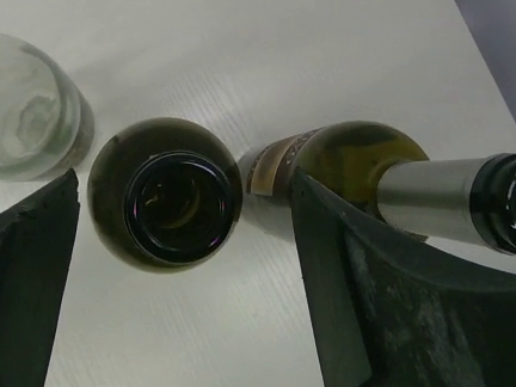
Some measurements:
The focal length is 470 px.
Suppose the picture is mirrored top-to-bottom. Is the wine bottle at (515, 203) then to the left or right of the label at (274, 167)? Right.
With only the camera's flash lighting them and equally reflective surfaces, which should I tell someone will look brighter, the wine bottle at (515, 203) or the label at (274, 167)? The wine bottle.
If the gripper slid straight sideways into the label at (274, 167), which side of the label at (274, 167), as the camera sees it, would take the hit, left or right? Left.
